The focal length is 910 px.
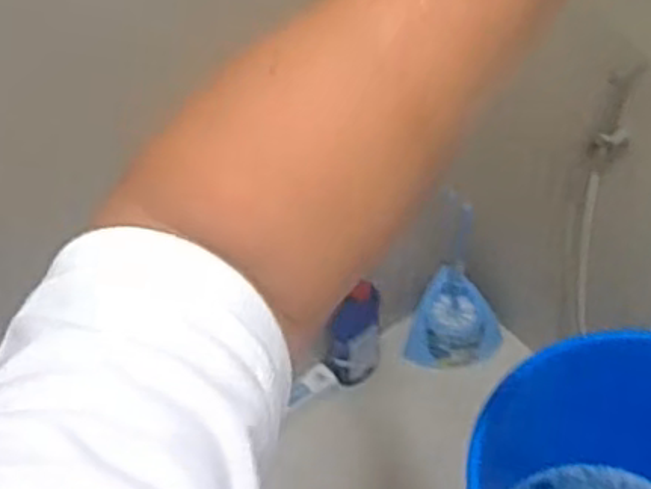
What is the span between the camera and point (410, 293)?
1607 mm

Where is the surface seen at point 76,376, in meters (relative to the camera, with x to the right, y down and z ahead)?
(-0.070, 0.037, 0.254)

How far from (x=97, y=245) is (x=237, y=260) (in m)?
0.046

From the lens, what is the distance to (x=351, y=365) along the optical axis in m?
1.623

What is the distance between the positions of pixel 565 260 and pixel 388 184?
1.118m

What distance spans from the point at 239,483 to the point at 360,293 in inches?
49.43

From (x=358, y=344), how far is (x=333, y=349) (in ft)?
0.195

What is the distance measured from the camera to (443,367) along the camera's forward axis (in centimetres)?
162.9

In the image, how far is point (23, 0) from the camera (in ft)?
2.935

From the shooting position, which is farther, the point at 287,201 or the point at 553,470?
the point at 553,470

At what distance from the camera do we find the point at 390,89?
11.80 inches

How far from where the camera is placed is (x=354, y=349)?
5.297 feet

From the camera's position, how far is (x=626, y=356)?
95.2cm

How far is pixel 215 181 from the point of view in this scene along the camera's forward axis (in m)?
0.304

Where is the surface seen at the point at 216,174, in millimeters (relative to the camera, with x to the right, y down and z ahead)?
(-36, -23, 304)

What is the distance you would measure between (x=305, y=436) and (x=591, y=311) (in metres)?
0.556

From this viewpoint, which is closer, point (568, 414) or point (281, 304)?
point (281, 304)

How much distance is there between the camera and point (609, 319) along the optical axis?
136.3 cm

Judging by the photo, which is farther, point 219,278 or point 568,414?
point 568,414

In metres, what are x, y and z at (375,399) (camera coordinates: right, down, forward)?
(0.091, 0.283, 1.630)

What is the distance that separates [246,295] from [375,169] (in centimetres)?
5.9
